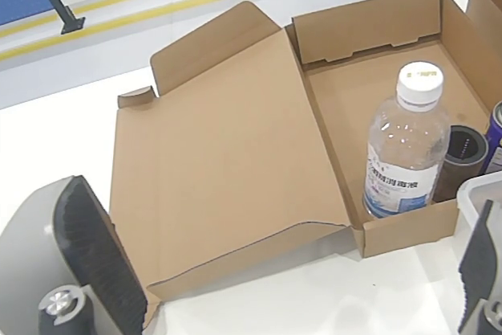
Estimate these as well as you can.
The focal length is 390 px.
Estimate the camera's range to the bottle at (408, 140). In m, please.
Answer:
0.285
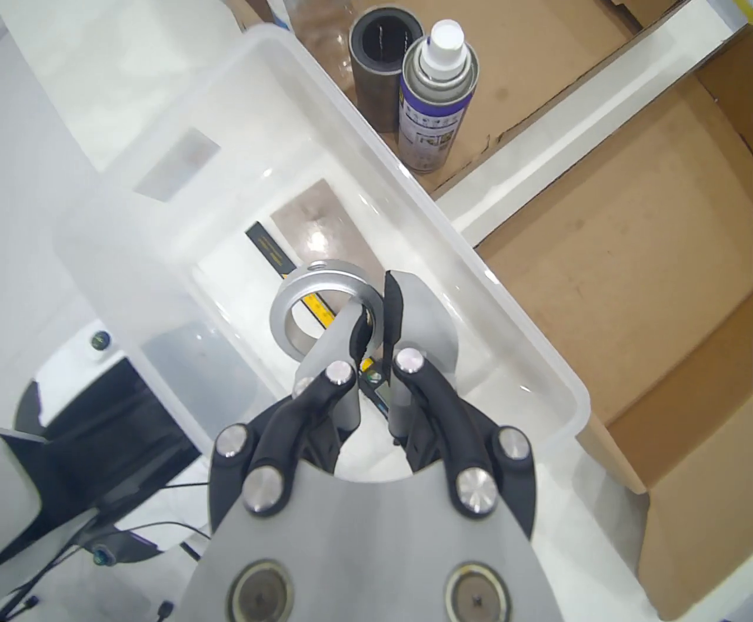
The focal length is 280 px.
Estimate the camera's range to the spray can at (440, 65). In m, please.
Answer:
0.140
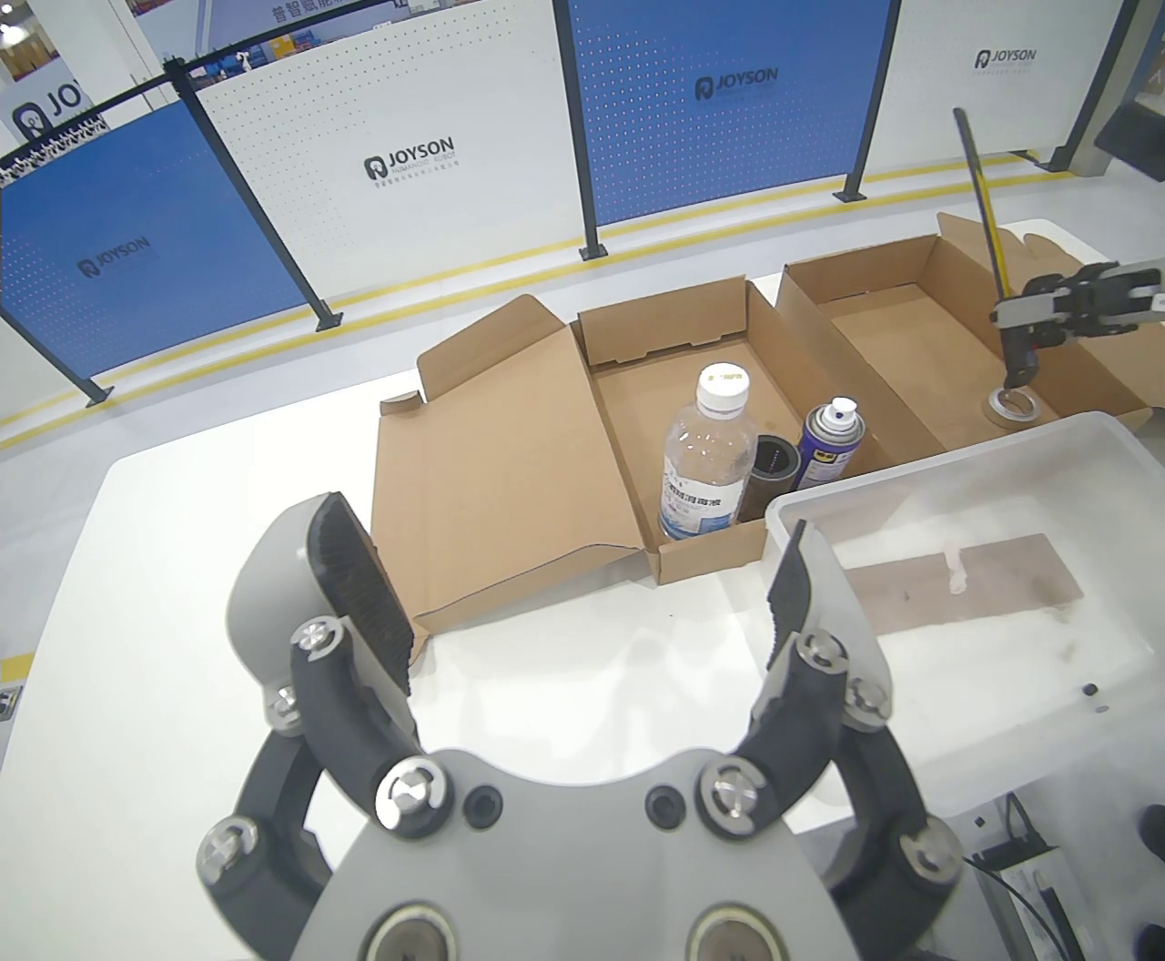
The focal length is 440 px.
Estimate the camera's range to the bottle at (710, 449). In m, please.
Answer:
0.284
